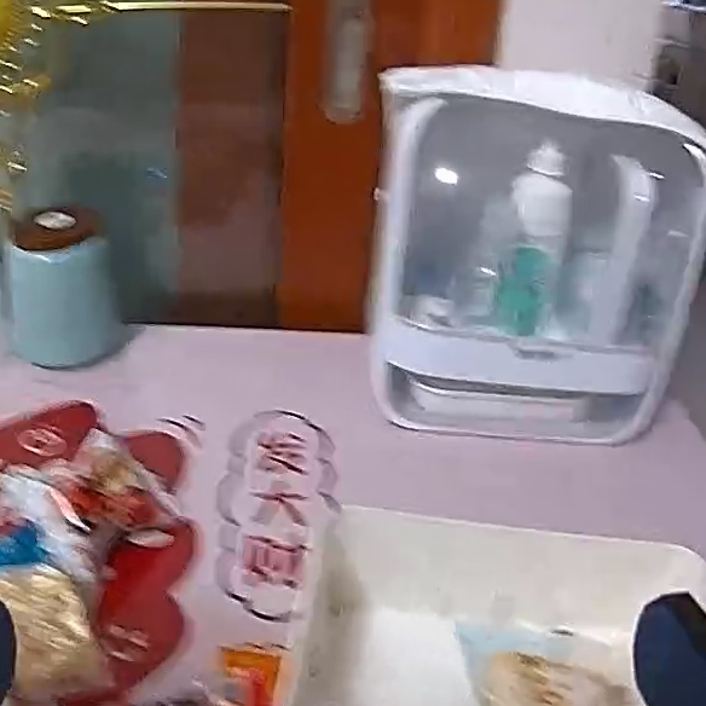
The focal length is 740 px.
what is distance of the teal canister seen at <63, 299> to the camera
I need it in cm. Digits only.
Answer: 64.5
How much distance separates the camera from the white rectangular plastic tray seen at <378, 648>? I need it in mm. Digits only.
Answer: 453
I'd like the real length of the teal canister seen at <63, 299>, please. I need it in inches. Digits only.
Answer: 6.0
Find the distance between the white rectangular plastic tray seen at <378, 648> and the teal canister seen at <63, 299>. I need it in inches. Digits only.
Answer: 16.3
